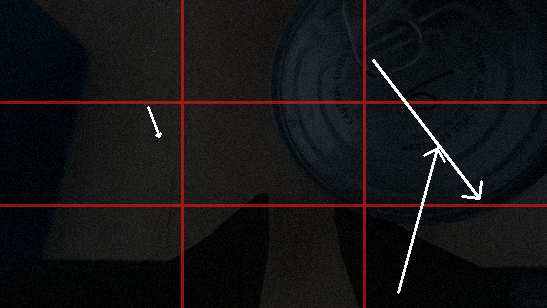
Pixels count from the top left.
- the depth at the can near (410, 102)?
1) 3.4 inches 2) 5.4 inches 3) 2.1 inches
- 1)
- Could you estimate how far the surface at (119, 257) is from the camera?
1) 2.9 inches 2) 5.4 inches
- 2)
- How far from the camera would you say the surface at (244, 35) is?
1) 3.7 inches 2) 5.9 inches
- 2)
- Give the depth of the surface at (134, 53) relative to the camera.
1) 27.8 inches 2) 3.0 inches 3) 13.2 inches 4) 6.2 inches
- 4)
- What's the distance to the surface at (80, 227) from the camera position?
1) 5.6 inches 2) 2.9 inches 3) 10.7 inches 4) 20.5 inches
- 1)
